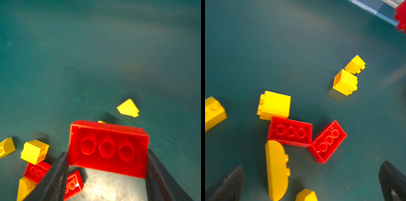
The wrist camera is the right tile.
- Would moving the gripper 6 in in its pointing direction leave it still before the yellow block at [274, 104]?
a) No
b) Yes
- a
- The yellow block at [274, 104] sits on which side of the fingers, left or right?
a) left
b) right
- a
